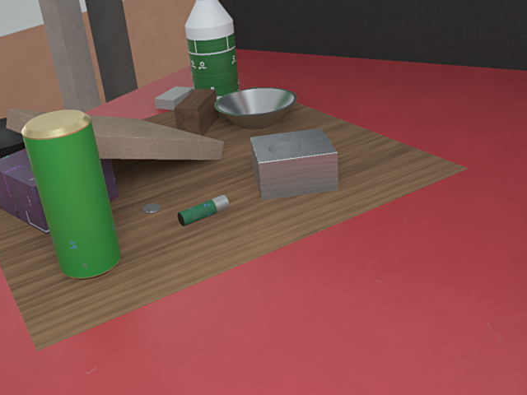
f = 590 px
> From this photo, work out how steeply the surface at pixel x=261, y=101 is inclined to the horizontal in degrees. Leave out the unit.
46
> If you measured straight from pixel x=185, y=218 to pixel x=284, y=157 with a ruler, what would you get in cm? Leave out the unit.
11.2
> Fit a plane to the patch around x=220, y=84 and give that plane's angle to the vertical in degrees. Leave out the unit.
0
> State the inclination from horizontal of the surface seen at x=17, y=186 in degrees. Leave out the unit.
90
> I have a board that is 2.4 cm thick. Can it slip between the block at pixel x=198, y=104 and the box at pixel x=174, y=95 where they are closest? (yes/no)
yes
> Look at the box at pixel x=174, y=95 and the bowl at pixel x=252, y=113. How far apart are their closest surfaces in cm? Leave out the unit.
8.6
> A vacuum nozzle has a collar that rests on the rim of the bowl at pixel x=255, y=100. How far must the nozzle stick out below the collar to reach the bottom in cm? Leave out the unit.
2.5
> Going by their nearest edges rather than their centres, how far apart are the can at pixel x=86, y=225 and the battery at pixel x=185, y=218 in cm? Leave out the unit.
6.5
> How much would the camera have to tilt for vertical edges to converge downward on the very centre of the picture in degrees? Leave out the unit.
62
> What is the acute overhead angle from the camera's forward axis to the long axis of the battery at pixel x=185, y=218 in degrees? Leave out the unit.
56
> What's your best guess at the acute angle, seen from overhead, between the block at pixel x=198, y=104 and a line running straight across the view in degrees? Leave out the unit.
75
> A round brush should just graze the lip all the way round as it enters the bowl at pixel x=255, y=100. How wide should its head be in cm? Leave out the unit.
9.7
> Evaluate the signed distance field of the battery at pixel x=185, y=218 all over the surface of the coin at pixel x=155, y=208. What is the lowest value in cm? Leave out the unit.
3.5
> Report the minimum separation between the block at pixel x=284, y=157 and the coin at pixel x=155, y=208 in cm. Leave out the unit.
10.0
